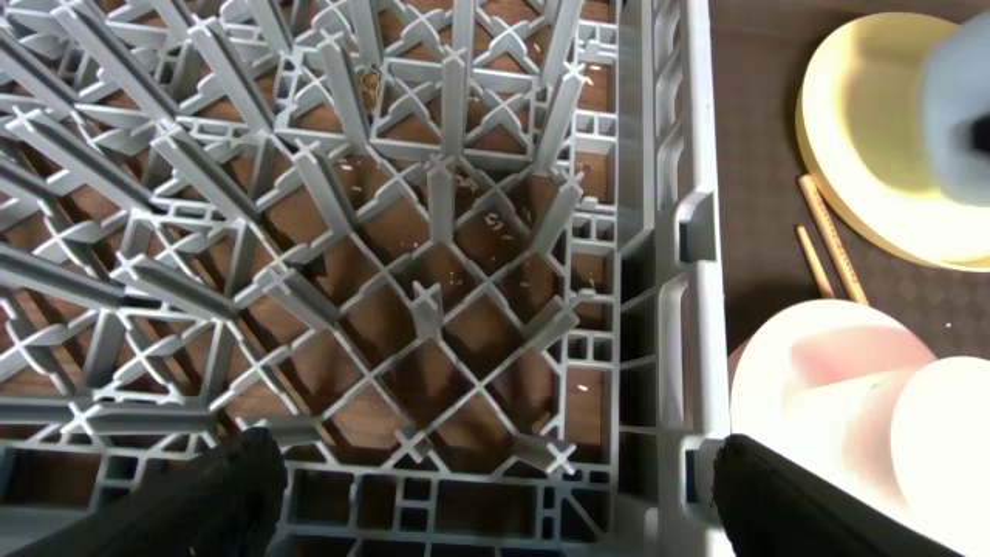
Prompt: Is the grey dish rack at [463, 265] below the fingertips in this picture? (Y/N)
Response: N

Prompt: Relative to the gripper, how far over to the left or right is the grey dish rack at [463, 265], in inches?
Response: 0.8 in left

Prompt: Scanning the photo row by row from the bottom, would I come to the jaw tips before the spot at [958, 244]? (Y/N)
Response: Y

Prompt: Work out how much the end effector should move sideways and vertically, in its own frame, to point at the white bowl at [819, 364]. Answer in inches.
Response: 6.1 in right and 2.8 in down

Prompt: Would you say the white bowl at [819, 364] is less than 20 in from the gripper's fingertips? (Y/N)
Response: Y

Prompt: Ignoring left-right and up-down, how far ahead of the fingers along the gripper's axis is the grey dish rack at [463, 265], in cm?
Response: 18.0 cm

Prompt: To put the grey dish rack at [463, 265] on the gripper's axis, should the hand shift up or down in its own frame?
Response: down

